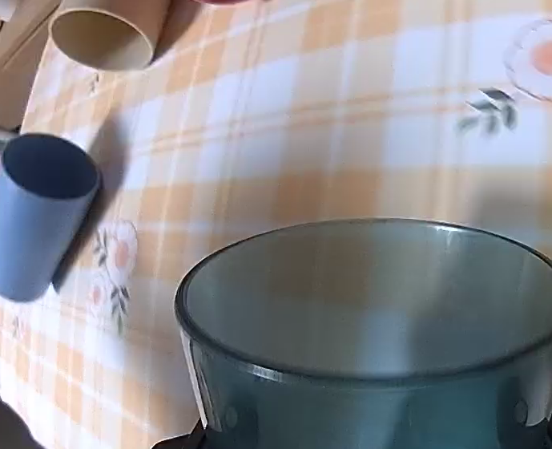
Judging by eye, the spot at pixel 291,196 is 19 centimeters from the camera.
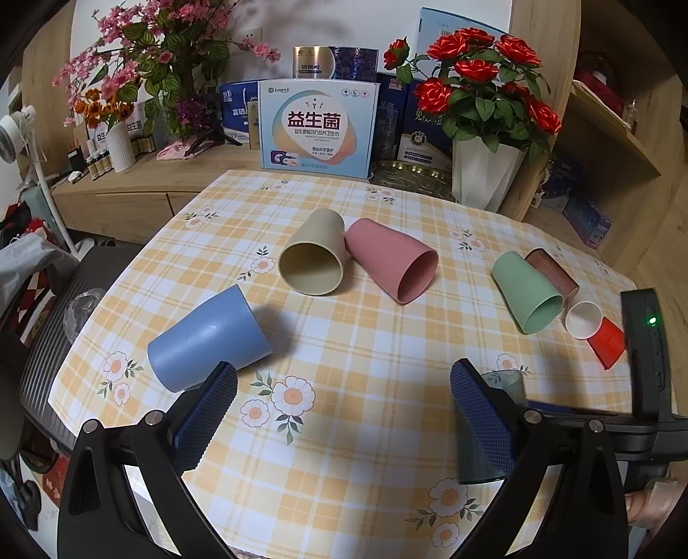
Judging by eye, the spot at pixel 184,168 is 64 centimeters from the camera.
